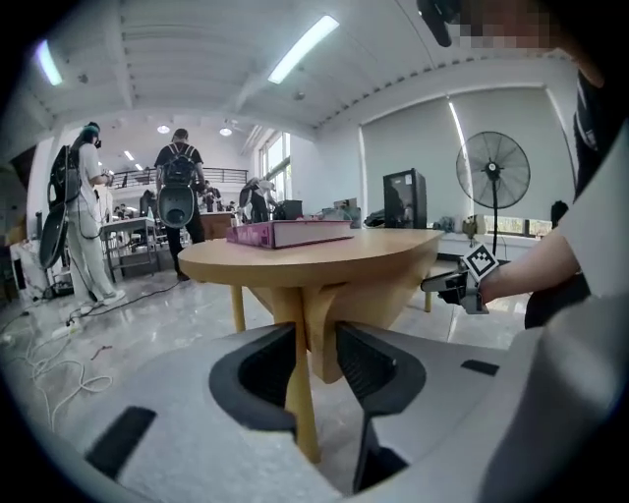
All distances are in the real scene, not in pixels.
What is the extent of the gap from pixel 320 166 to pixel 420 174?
98.51 inches

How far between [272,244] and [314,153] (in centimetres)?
402.3

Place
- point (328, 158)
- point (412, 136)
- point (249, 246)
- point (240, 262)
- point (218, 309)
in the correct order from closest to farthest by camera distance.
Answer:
point (240, 262) → point (249, 246) → point (218, 309) → point (412, 136) → point (328, 158)

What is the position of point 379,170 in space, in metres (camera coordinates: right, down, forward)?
(1.251, -1.485, 2.444)

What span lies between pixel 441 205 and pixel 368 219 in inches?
46.91

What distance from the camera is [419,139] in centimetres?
179.3

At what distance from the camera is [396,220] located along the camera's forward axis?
1542 mm

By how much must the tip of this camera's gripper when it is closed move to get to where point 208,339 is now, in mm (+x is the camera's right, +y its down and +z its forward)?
(-496, 369, 437)

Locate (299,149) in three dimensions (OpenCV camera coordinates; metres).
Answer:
(-0.395, -2.884, 3.791)

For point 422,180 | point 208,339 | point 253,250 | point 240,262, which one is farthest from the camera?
point 422,180

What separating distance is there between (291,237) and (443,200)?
264.1 cm

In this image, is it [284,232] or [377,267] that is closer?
[377,267]

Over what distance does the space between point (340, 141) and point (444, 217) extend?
2500 millimetres

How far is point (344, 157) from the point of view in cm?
276.4

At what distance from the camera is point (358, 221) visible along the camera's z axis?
2635 millimetres

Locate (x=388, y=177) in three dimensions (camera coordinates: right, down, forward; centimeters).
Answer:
(87.1, -83.4, 149.9)

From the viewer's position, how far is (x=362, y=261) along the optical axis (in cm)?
10.0

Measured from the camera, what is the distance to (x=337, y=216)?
2422 millimetres

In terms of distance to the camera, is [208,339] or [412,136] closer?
[208,339]

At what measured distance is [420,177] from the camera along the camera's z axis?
4.353 feet

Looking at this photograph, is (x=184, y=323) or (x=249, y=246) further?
(x=184, y=323)

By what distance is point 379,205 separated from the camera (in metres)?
2.578

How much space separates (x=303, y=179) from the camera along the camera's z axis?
3882mm

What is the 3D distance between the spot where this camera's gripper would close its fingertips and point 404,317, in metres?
0.826

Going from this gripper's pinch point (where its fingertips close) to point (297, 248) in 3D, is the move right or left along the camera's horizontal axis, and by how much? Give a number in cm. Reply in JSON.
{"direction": "left", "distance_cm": 2.5}

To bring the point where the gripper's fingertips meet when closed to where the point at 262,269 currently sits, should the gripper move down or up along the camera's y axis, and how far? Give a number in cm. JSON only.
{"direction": "up", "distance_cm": 4.1}

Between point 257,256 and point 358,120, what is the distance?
11.543 feet
